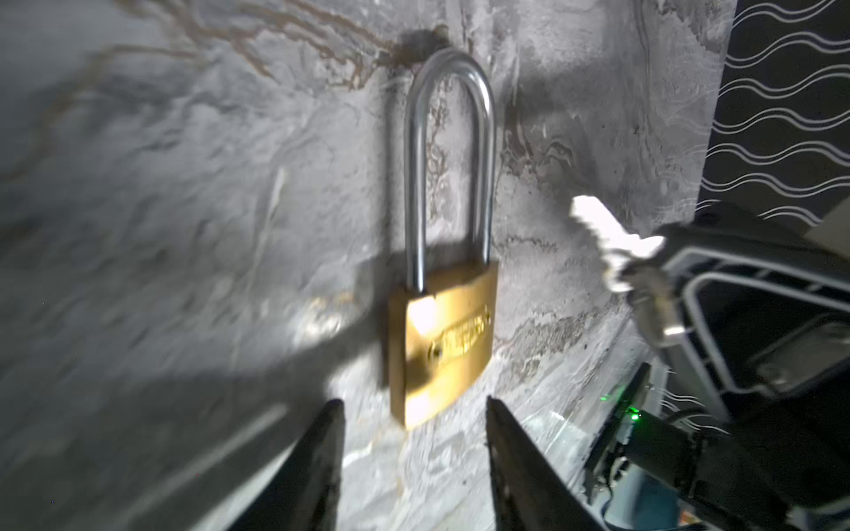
Operator: Express the brass padlock's location in a fingertip-centered frame whose axes match the camera (x right, y down, z forward). Units: metres.
Robot: (0.010, -0.032, 0.009)
Operator: The silver key's position minus the fingertip position, in camera axes x right, y down, z forward, units of metres: what is it?
Robot: (0.066, -0.051, -0.001)
